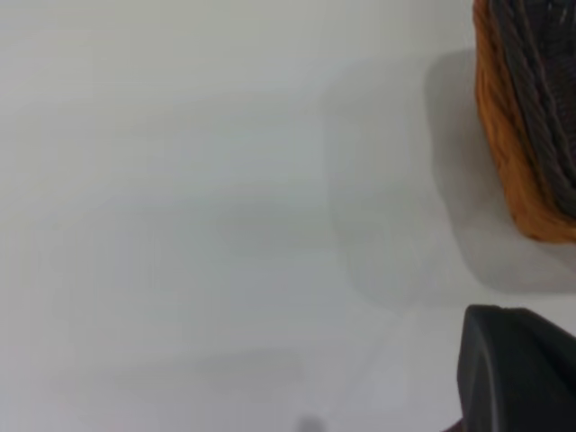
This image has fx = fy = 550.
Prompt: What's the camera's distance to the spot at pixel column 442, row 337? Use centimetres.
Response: 39.6

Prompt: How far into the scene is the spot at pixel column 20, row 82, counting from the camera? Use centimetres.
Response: 45.5

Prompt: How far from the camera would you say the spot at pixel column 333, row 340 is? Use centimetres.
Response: 39.2

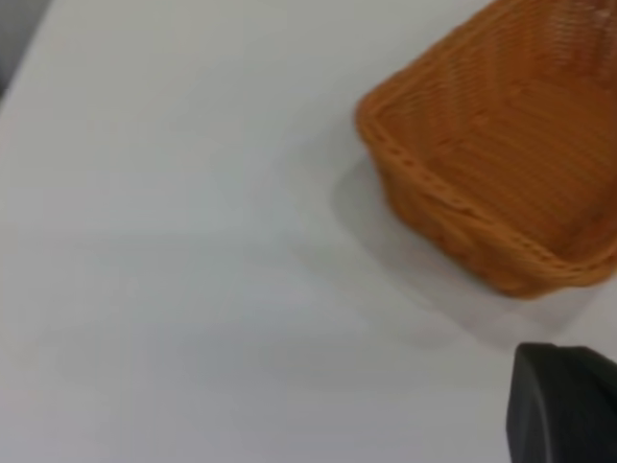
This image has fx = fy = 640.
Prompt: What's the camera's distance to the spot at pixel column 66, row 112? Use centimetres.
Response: 56.8

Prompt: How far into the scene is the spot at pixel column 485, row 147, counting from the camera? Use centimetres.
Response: 52.3

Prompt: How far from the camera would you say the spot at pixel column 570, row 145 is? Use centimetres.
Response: 52.5

